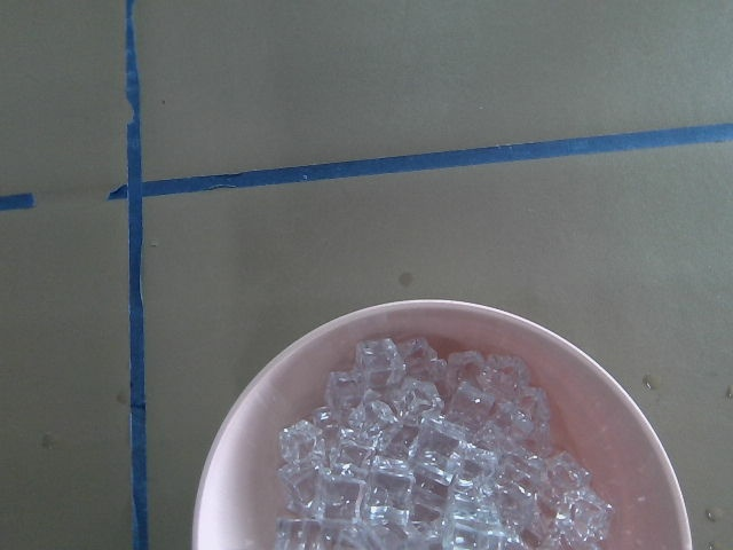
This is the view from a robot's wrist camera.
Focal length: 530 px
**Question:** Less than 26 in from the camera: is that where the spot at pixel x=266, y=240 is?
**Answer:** Yes

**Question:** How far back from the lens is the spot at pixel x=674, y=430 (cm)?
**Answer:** ~30.3 cm

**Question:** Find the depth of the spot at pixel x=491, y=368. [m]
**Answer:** ~0.274 m

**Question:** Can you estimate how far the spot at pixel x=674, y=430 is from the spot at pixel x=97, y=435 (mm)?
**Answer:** ~350 mm

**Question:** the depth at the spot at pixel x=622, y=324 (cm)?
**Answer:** ~31.1 cm

